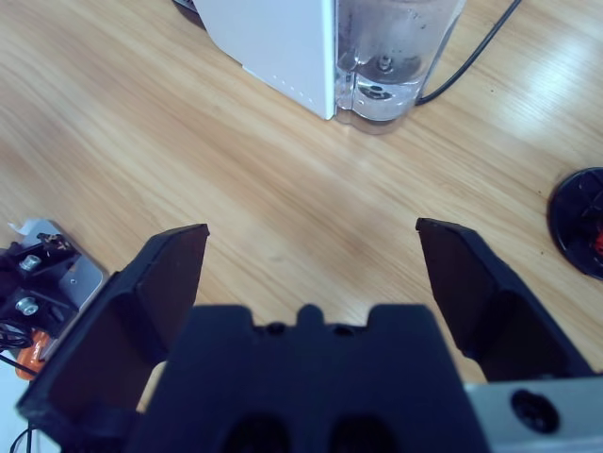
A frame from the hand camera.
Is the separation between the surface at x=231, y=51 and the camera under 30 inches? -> Yes.
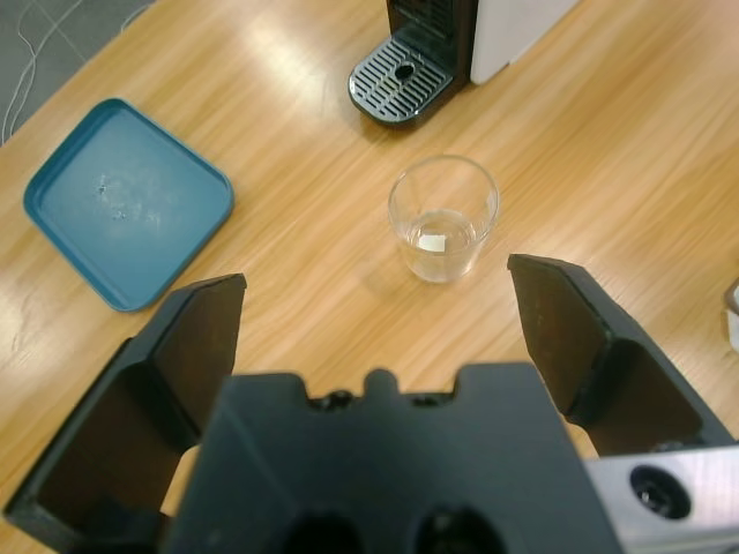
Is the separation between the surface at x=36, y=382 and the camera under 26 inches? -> Yes.
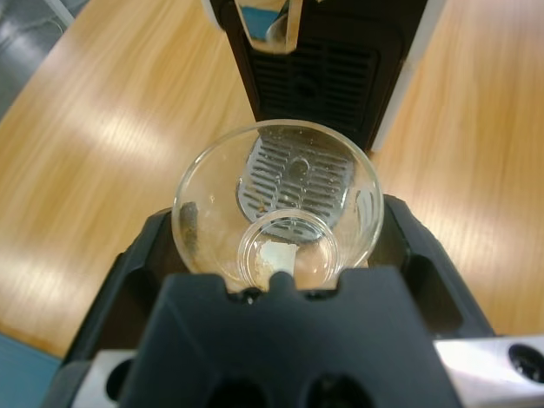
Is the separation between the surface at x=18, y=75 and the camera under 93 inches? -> Yes.
